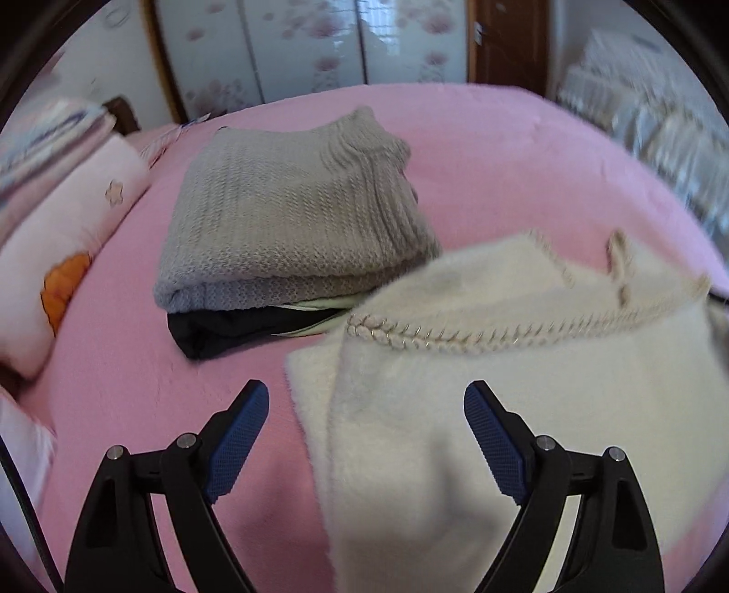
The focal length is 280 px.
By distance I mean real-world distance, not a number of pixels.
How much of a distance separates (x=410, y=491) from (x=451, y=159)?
450mm

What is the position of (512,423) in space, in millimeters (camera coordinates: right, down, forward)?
(49, 37, 77)

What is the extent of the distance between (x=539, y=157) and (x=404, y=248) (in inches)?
17.15

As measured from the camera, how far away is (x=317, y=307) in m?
0.223

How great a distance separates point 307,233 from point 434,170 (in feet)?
0.898

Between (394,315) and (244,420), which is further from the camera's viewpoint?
(394,315)

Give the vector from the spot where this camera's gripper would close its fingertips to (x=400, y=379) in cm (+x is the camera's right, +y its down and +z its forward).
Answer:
(2.5, 1.0, 4.5)

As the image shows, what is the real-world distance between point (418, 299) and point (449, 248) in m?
0.102

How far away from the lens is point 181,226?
0.198 metres

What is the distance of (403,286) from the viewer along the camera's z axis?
0.208 metres

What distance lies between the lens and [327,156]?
0.831 feet

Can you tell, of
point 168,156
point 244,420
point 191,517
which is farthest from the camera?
point 168,156

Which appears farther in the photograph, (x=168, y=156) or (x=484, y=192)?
(x=168, y=156)

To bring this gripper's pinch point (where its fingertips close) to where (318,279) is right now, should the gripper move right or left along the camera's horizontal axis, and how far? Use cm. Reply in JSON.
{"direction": "left", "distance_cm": 3.3}

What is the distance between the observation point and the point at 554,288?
8.08 inches

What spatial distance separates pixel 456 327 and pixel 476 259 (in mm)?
62

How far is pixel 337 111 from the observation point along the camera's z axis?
636 mm

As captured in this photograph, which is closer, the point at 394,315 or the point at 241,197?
the point at 394,315

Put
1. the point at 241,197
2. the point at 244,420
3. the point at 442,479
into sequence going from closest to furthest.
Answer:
the point at 244,420 → the point at 442,479 → the point at 241,197

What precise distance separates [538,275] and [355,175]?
187 mm

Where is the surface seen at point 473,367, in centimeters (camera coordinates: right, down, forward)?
(7.6, 3.9, 17.8)

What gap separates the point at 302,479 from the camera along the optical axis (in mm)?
165

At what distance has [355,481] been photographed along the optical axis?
145mm

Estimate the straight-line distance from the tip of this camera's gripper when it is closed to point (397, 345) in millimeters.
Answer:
58

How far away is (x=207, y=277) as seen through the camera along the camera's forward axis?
18.2cm

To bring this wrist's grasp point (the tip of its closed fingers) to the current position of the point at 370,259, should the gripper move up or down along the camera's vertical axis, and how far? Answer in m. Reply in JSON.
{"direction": "up", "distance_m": 0.071}

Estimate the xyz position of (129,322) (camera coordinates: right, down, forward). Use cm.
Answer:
(-30.1, 1.6, 26.9)
